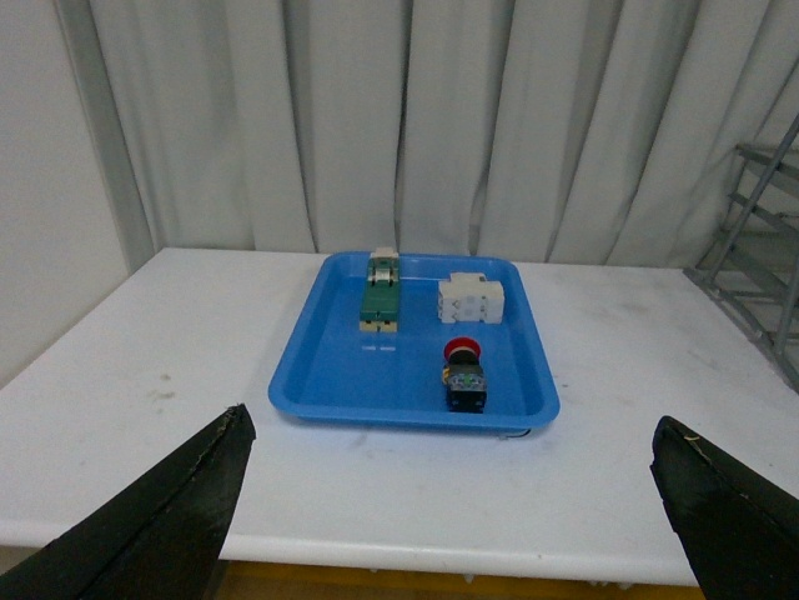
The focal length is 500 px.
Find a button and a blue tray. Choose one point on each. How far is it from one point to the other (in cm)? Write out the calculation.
Button: pixel (465, 374), depth ≈ 46.8 cm
Blue tray: pixel (338, 374), depth ≈ 51.8 cm
Difference in the image plane ≈ 12.4 cm
Depth difference = 51.8 - 46.8 = 5.0 cm
Distance = √(difference in the image plane² + depth difference²) = √(12.4² + 5.0²) = 13.4 cm
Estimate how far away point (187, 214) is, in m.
0.736
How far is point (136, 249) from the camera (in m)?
0.708
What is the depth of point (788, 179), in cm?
56.9
